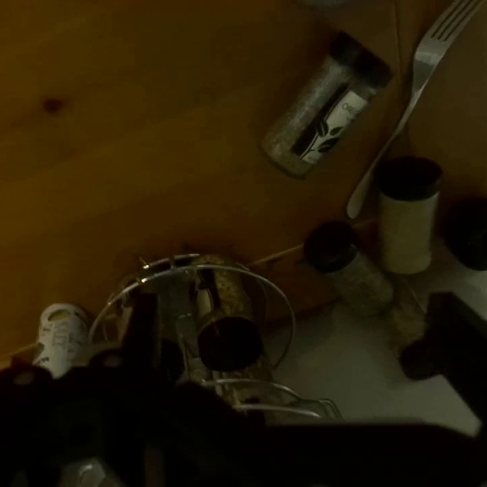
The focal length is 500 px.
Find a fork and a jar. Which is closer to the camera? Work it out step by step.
Fork: pixel (432, 48), depth ≈ 33.6 cm
Jar: pixel (336, 256), depth ≈ 40.4 cm
Compare the depths: 33.6 < 40.4
Closer to the camera: fork
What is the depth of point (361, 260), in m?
0.41
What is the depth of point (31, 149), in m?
0.34
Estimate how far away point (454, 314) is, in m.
0.14
